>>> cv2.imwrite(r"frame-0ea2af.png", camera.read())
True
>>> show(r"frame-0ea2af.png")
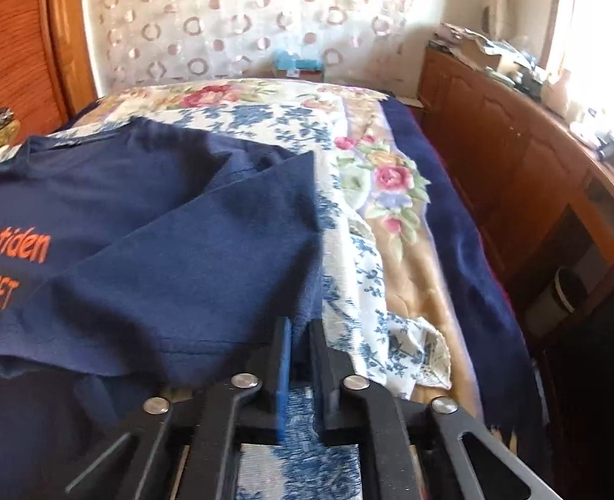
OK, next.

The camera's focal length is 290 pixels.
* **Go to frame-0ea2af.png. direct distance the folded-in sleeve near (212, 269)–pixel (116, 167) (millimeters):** 164
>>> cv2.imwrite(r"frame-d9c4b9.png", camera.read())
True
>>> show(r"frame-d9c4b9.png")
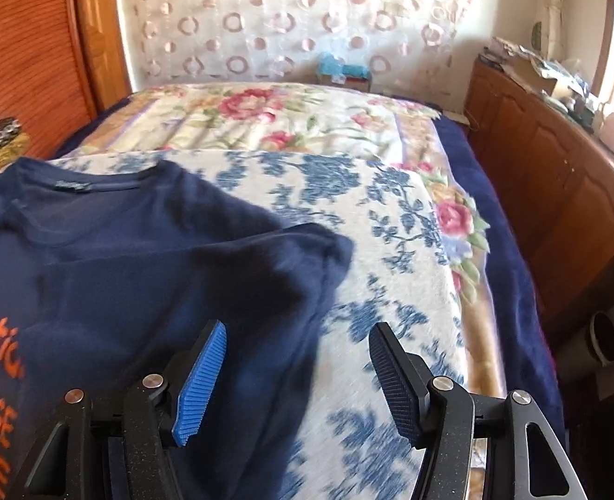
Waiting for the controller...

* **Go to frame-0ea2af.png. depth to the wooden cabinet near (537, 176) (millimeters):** 774
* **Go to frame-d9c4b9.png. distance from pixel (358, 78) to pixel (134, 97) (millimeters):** 1187
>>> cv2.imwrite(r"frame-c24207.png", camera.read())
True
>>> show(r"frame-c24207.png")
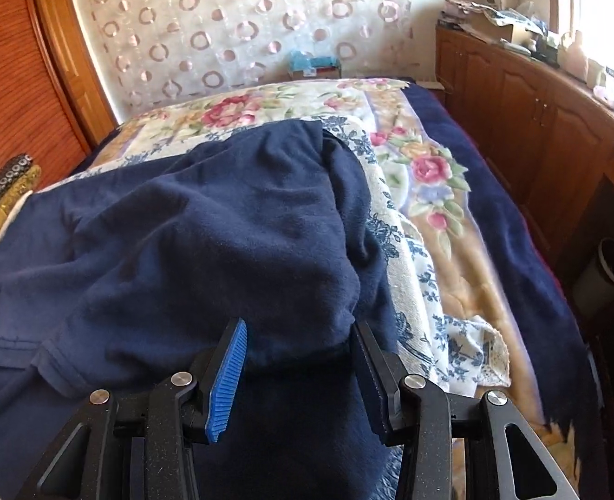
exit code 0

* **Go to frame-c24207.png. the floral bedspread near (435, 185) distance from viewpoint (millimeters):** 594
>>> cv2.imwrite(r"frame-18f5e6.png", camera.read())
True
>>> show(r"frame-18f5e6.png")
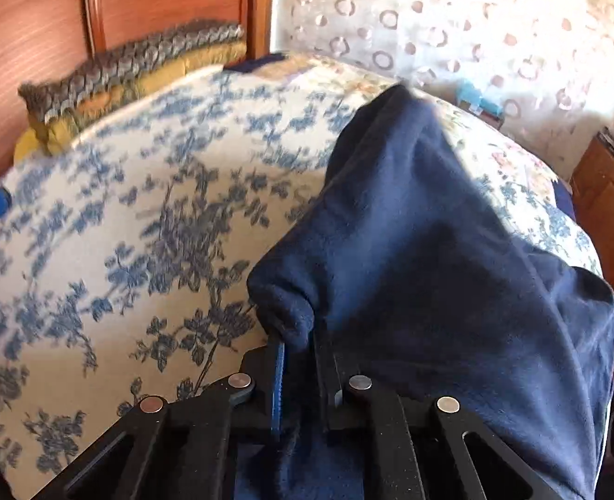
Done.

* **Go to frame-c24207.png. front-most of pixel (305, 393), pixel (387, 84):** pixel (305, 393)
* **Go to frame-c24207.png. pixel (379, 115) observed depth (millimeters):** 855
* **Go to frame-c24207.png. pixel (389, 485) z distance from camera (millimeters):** 85
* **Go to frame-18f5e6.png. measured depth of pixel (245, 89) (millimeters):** 314
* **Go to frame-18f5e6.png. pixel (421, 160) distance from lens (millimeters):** 135
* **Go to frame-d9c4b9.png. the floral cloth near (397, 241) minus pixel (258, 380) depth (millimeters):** 67
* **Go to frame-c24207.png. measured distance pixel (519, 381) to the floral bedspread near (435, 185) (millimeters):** 447
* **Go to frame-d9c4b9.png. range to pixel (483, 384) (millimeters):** 339
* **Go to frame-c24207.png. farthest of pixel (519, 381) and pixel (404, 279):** pixel (519, 381)
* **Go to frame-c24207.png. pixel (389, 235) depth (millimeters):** 168
